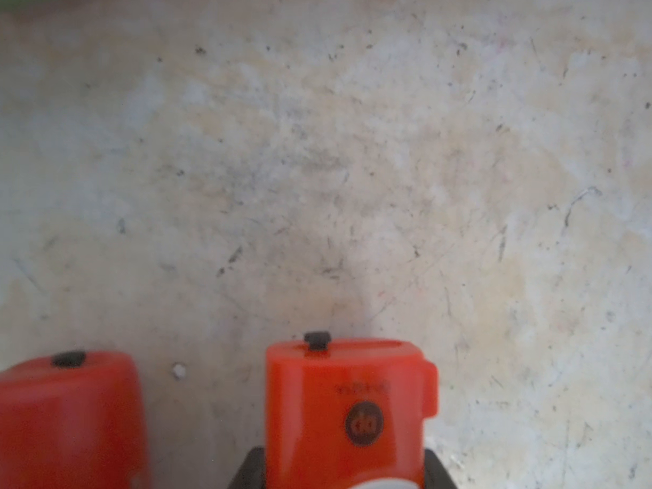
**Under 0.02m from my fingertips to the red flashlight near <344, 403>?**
No

